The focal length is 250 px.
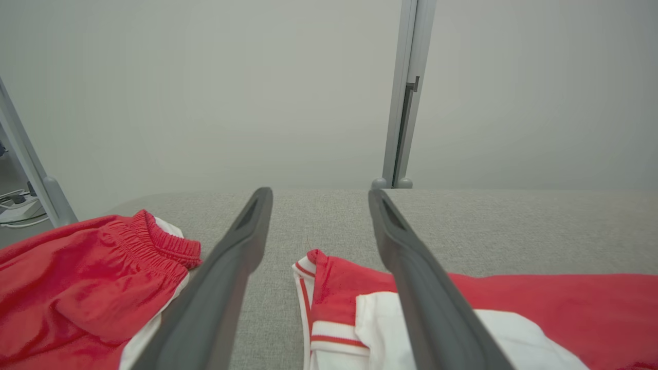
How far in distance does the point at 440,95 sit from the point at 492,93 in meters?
0.119

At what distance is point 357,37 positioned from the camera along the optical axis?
1.734 feet

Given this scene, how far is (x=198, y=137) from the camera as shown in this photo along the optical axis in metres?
0.640

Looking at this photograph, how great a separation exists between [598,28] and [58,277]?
94.3 centimetres

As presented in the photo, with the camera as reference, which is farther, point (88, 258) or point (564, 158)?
point (564, 158)

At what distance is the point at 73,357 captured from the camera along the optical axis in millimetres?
154

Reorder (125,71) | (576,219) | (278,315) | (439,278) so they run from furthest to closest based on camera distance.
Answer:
1. (125,71)
2. (576,219)
3. (278,315)
4. (439,278)

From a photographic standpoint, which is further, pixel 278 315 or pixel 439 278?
pixel 278 315

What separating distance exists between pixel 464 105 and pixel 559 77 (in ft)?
0.712

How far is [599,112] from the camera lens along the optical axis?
584 mm

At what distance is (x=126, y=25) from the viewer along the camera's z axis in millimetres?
521

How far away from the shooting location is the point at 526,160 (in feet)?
2.135

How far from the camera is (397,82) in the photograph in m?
0.574

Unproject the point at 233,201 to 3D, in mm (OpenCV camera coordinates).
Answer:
(-141, 36, 372)

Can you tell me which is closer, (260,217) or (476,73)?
(260,217)

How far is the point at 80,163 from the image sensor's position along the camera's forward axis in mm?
678

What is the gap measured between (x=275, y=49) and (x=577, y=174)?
33.48 inches

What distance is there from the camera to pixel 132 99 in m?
0.596

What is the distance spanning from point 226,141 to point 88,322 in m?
0.534

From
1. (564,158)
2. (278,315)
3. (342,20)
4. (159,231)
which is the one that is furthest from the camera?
(564,158)

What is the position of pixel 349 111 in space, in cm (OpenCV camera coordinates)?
(5.2, -15.8, 60.2)

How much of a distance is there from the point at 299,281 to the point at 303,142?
454 mm

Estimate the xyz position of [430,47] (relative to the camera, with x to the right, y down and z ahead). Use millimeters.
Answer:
(221, -283, 537)
